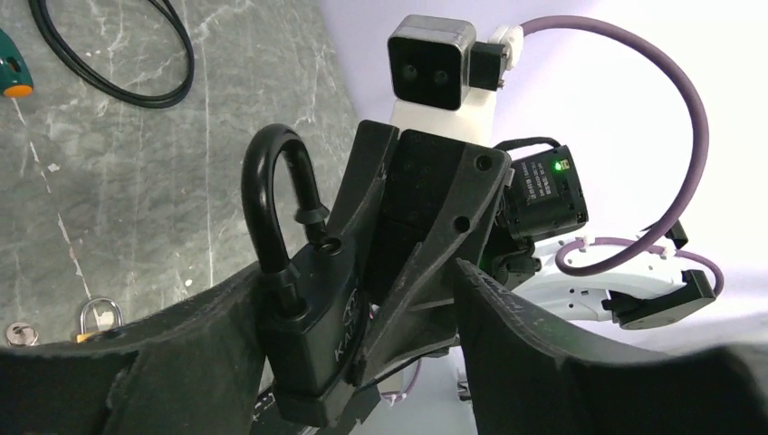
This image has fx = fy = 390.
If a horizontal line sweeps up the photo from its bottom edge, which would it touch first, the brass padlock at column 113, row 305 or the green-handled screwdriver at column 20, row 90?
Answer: The brass padlock.
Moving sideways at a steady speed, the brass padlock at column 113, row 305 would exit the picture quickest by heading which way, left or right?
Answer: Left.
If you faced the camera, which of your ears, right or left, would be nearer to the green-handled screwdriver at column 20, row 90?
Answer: Right.
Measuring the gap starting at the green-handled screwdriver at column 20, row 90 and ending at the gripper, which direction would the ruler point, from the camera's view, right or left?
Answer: Right.
